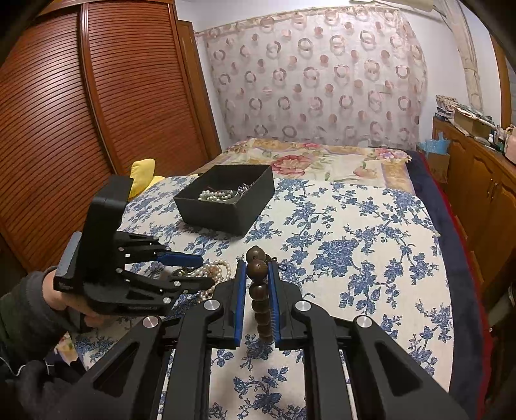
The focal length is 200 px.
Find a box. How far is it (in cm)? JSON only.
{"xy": [235, 217], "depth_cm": 27.1}
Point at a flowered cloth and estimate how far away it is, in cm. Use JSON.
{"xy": [300, 161], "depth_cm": 116.9}
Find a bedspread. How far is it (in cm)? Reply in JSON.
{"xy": [357, 248], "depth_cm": 23.2}
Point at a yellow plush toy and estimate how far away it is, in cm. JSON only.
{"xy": [142, 169], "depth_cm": 68.3}
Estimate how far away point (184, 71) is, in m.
1.039
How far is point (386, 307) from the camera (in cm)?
15.8
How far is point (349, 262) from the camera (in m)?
0.218
